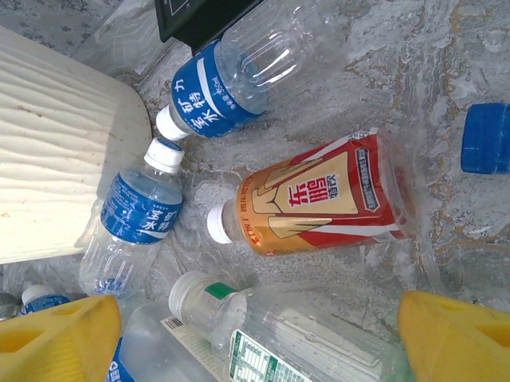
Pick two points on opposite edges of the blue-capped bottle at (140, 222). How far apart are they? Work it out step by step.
Physical span ≈ 6.1 cm
Opposite edges: (103, 206), (166, 234)
Apparent span = √((166 - 103)² + (234 - 206)²) = 69 px
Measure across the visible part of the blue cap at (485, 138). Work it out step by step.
Physical span ≈ 3.1 cm
Opposite edges: (485, 103), (485, 173)
Apparent span = 173 - 103 = 70 px
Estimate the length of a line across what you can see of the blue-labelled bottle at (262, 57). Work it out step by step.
Physical span ≈ 16.4 cm
Opposite edges: (157, 116), (336, 17)
Apparent span = √((336 - 157)² + (116 - 17)²) = 205 px
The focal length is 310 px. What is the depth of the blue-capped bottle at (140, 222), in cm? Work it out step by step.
Depth = focal length · physical span / apparent span = 310 · 6.1 / 69 = 27.4 cm
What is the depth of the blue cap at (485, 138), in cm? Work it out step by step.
Depth = focal length · physical span / apparent span = 310 · 3.1 / 70 = 13.7 cm
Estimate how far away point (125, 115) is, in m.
0.328
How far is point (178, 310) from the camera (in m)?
0.231
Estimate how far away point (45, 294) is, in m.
0.401
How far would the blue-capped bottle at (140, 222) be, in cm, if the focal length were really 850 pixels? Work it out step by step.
Depth = focal length · physical span / apparent span = 850 · 6.1 / 69 = 75.1 cm
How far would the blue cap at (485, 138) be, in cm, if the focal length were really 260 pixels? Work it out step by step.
Depth = focal length · physical span / apparent span = 260 · 3.1 / 70 = 11.5 cm
